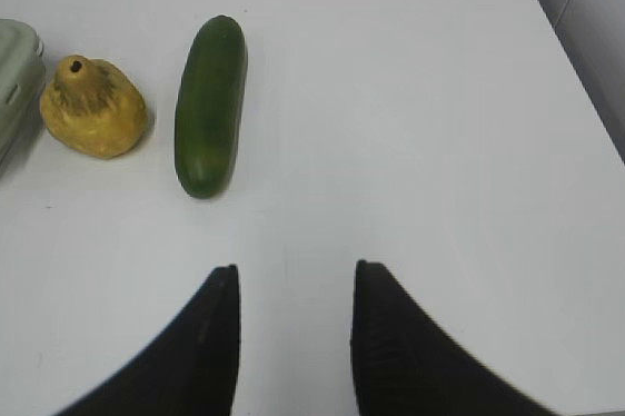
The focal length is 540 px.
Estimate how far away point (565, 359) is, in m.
0.332
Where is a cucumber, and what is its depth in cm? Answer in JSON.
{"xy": [211, 91], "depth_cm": 40.1}
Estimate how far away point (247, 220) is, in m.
0.385
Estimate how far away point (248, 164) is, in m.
0.413
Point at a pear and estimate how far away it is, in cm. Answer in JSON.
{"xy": [92, 108], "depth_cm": 36.5}
